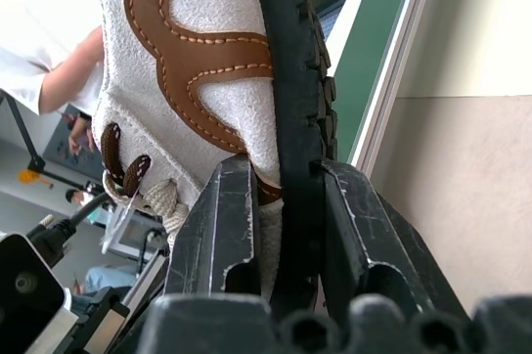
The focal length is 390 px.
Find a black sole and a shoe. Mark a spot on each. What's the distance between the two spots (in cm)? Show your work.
Black sole: at (303, 88), depth ≈ 9.3 cm
Shoe: at (186, 103), depth ≈ 9.9 cm
Difference across the image ≈ 3.0 cm
Depth difference = 9.9 - 9.3 = 0.6 cm
Total distance = √(difference across the image² + depth difference²) = √(3.0² + 0.6²) = 3.1 cm
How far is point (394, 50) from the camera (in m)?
0.339
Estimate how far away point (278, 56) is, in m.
0.094
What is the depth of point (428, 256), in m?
0.066
